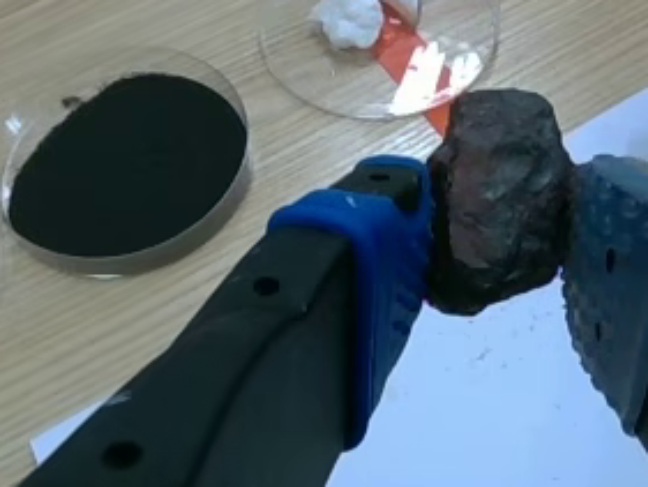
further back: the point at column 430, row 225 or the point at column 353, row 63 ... point at column 353, row 63
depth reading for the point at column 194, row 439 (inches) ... 3.1
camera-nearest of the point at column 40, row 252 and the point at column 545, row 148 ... point at column 545, row 148
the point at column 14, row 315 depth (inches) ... 11.6
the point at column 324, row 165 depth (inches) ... 12.4
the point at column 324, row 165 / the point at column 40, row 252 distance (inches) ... 3.8
